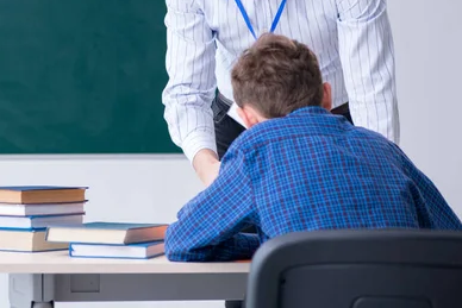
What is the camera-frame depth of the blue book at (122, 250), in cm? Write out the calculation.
Edges: (68, 252), (164, 250)
Physical span across the line of sight ≈ 16.8 cm
Span in the image = √((164 - 68)² + (252 - 250)²) = 96 px
Focal length ≈ 1690 px
Distance from the camera = focal length × physical span / span in the image = 1690 × 16.8 / 96 = 295.8 cm
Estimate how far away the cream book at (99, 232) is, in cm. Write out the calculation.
Edges: (47, 232), (165, 235)
Physical span across the line of sight ≈ 21.1 cm
Span in the image = √((165 - 47)² + (235 - 232)²) = 118 px
Distance from the camera = focal length × physical span / span in the image = 1690 × 21.1 / 118 = 302.2 cm
